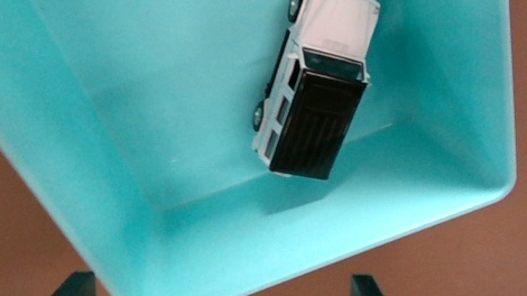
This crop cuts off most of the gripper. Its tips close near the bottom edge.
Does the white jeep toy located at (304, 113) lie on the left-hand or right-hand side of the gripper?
right

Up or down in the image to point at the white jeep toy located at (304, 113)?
up

